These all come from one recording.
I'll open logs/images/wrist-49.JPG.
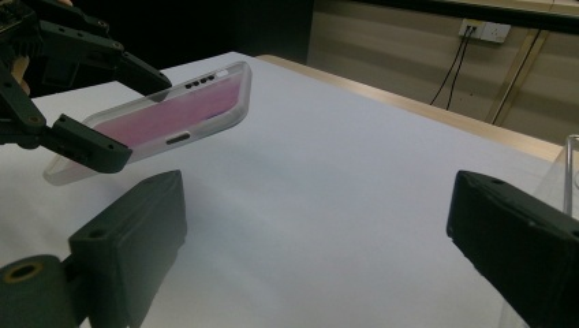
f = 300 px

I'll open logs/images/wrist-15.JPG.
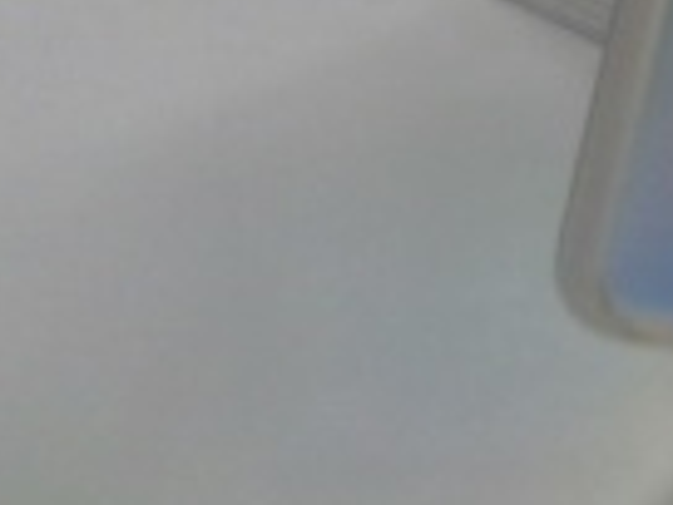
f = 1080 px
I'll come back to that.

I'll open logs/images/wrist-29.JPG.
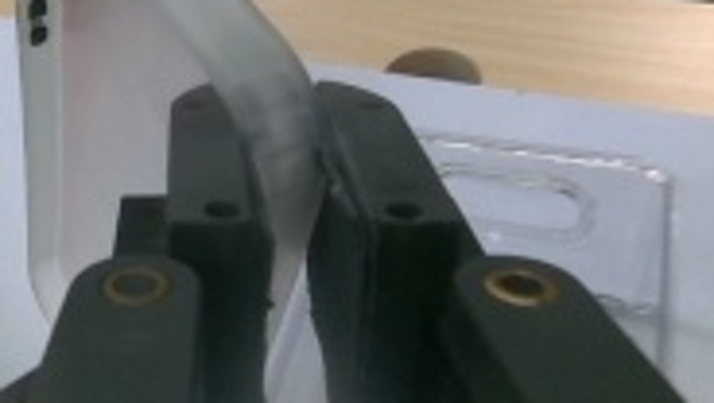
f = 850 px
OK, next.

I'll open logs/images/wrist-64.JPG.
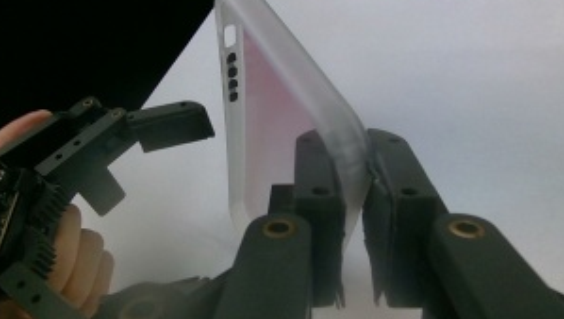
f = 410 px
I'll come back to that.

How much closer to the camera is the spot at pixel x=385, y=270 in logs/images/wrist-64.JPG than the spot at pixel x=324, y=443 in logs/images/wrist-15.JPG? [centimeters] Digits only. 15.6
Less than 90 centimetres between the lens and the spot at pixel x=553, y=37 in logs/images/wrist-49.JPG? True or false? false
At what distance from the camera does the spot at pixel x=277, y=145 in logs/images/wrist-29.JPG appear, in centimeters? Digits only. 9.4
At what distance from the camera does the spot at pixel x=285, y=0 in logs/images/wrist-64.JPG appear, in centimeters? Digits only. 43.8
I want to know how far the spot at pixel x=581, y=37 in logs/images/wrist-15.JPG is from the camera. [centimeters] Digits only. 38.6
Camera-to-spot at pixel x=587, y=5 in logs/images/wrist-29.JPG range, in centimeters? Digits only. 46.8
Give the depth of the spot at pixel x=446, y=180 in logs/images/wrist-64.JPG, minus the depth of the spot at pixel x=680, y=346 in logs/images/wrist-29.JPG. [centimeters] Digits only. -9.3
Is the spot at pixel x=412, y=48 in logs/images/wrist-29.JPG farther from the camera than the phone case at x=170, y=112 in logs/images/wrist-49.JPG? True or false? true
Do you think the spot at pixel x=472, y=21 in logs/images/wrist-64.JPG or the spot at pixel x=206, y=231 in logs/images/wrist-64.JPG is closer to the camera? spot at pixel x=472, y=21 in logs/images/wrist-64.JPG
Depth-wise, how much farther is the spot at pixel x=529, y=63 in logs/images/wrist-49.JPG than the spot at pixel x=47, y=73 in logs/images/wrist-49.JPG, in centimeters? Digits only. 96.8
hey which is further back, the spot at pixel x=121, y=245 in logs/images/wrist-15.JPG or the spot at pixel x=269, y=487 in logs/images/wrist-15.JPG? spot at pixel x=121, y=245 in logs/images/wrist-15.JPG
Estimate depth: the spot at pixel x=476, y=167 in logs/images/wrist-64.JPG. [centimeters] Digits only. 22.3
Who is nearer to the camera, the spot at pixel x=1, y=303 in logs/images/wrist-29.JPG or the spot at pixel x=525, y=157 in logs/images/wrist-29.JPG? spot at pixel x=525, y=157 in logs/images/wrist-29.JPG
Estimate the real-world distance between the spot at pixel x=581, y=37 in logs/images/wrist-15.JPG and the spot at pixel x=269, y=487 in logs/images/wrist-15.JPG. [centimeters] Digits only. 23.0
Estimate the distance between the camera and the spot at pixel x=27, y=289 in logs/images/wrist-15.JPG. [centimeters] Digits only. 26.2
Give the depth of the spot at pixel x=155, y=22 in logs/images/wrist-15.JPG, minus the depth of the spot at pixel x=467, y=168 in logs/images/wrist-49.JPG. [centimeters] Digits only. 4.8
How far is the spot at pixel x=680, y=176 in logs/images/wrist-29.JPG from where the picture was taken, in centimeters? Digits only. 36.8
